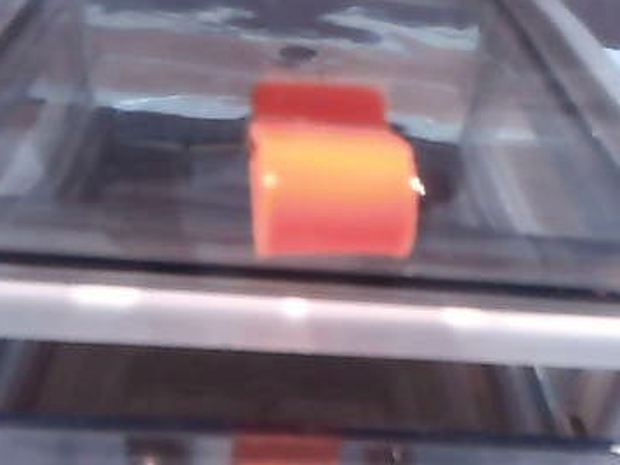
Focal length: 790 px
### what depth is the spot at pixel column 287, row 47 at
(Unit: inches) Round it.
4 inches

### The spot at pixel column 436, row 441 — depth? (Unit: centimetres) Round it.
11 centimetres

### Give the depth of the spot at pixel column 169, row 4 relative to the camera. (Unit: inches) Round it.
3 inches

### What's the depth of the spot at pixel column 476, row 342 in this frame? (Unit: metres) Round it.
0.11 metres

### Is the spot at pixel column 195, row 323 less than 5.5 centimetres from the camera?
No

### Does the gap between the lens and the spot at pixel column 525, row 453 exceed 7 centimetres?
Yes

